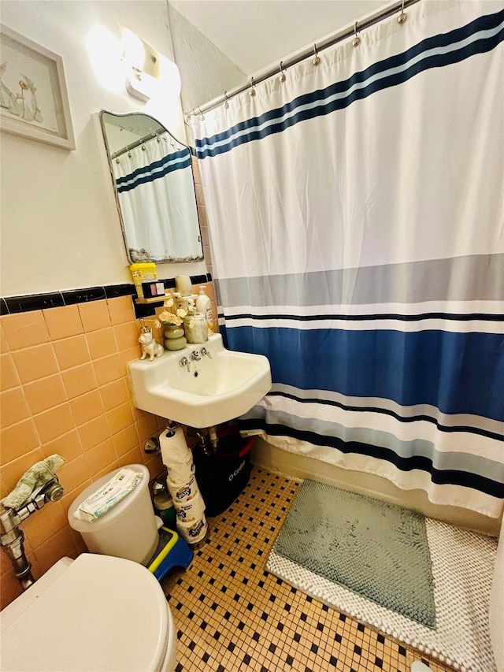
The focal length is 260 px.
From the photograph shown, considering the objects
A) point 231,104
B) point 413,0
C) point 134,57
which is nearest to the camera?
point 413,0

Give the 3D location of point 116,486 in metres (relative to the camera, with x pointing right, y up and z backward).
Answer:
(-0.48, -0.53, -0.92)

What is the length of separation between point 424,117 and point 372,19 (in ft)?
1.22

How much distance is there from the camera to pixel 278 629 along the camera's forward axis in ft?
3.08

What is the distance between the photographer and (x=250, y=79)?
3.68ft

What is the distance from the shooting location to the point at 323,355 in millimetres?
1269

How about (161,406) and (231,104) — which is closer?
(161,406)

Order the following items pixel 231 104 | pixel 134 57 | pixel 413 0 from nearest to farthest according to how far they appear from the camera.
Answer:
pixel 413 0 < pixel 134 57 < pixel 231 104

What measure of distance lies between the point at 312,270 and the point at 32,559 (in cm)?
146

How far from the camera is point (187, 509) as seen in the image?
116 centimetres

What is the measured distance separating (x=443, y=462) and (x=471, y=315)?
61 cm

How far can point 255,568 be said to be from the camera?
3.72 ft

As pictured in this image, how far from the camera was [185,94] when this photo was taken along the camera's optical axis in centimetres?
129

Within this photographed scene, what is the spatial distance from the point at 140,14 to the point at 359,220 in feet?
4.07

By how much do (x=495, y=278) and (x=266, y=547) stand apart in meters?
1.44

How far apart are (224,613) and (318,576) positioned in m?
0.40

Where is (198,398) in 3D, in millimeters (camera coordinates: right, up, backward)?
(-192, -224, -939)

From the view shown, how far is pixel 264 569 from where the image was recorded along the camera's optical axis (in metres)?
1.13

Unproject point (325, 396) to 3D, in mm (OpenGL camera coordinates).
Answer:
(369, -304, -1305)

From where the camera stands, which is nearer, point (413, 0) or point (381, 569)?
point (413, 0)

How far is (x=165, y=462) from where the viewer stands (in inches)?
43.4

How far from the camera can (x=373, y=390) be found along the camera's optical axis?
118 centimetres
